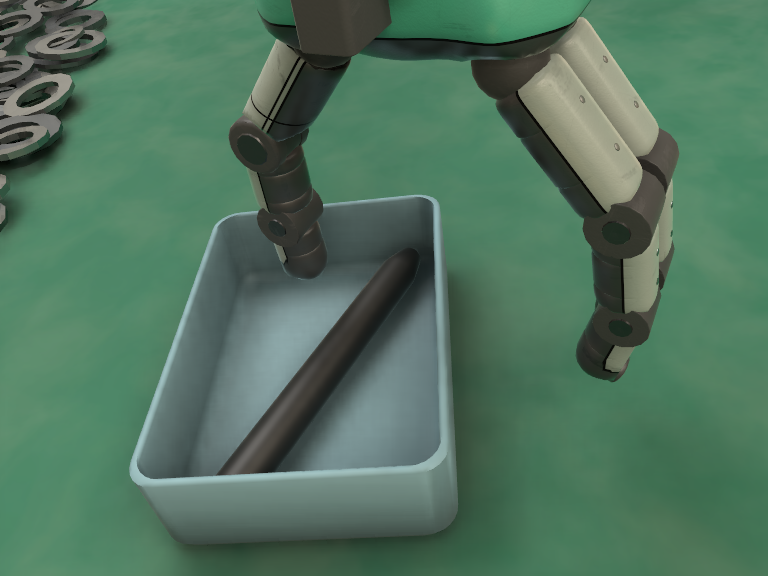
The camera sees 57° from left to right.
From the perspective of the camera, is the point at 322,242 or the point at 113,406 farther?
the point at 113,406

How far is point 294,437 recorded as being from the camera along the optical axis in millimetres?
251

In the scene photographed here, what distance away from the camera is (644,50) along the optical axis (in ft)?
1.506

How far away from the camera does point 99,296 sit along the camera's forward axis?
35.0 cm

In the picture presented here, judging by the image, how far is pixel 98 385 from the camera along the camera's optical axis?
11.97 inches

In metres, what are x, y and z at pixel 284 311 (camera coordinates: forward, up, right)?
(0.317, -0.011, -0.045)

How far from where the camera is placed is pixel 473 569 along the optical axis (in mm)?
219

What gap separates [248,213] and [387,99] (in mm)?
184

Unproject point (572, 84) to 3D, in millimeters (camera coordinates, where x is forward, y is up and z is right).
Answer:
(170, 49, 45)

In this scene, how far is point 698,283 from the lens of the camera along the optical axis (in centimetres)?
29.6

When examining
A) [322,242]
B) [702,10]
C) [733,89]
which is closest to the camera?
[322,242]

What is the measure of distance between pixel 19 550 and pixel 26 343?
114 mm

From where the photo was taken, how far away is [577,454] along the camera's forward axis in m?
0.244

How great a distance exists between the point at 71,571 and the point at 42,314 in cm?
14.9

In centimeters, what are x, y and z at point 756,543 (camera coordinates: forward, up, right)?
(21.3, -7.7, 11.2)

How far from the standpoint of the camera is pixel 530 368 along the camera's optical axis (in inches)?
10.85

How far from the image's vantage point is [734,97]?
0.401 metres

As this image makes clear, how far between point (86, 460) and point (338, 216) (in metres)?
0.143

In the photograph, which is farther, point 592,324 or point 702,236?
point 702,236

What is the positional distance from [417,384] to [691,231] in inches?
5.90

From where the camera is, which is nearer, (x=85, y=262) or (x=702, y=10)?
(x=85, y=262)

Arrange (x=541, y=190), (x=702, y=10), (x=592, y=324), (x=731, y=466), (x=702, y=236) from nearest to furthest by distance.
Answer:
(x=592, y=324) < (x=731, y=466) < (x=702, y=236) < (x=541, y=190) < (x=702, y=10)

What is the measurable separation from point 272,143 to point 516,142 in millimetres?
205
